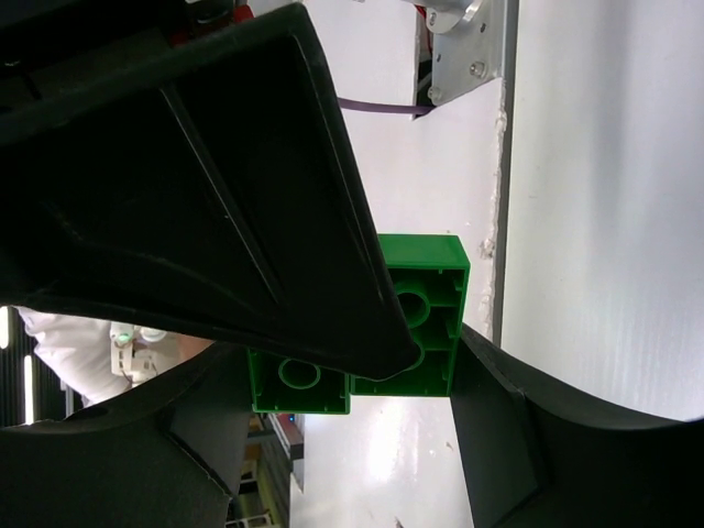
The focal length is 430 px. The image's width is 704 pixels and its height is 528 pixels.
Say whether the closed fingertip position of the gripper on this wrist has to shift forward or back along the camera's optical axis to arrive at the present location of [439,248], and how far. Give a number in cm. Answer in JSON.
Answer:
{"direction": "back", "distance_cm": 2.9}

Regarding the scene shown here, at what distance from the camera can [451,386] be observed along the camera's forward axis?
12.9cm

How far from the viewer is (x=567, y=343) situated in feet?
0.830

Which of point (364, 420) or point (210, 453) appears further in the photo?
point (364, 420)

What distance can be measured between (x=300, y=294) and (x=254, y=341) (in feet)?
0.045

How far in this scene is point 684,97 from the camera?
193 mm

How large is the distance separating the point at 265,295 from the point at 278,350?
0.013 meters

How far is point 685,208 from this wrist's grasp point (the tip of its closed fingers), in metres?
0.163

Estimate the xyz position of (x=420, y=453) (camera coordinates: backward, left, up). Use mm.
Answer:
(-404, -57, -173)

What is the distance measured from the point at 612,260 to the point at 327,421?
540 millimetres

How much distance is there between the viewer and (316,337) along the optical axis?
0.095 metres

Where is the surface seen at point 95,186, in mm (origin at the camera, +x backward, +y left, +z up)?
(-73, 45, 14)

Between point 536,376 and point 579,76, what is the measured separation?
0.219 meters

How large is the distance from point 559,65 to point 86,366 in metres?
1.048

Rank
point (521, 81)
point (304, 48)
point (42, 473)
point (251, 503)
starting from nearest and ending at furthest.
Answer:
point (42, 473) → point (304, 48) → point (521, 81) → point (251, 503)

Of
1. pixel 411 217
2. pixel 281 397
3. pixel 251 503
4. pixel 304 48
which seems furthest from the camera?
pixel 251 503

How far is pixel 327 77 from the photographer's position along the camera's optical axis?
71 mm

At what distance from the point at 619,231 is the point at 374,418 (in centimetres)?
35.8

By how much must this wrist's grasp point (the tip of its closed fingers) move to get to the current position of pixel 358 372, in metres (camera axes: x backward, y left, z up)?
(0.049, -0.002, -0.002)

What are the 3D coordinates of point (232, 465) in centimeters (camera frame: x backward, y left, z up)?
(-11.2, 3.3, -5.1)

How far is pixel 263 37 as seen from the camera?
0.221ft

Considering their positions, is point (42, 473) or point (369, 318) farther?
point (369, 318)

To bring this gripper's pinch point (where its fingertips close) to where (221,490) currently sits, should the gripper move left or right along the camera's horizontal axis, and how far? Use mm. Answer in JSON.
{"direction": "left", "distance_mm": 30}

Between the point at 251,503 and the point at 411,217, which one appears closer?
the point at 411,217

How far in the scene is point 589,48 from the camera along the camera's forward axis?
0.786 feet

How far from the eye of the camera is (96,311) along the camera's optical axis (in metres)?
0.077

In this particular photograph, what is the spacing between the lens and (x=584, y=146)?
0.795ft
